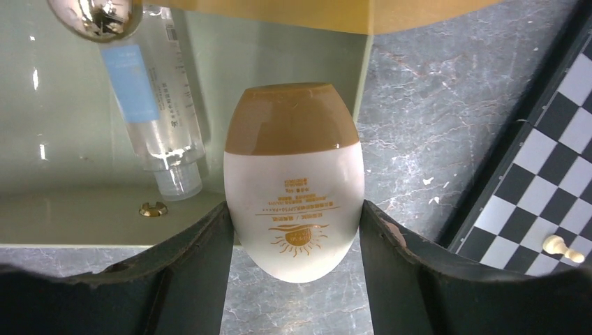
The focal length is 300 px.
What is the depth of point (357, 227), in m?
0.139
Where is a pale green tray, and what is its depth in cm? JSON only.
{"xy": [77, 209], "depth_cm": 18.8}
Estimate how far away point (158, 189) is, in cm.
23.2
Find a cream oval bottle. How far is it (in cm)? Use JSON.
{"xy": [293, 167], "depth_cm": 11.6}
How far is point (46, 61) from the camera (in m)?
0.195
